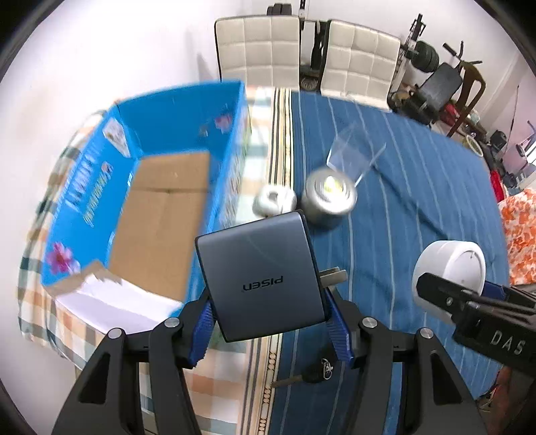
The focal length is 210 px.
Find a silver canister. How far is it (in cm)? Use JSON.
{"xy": [330, 194], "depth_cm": 27.3}
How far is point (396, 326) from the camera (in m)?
0.245
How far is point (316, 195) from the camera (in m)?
0.273
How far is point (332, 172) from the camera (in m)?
0.283
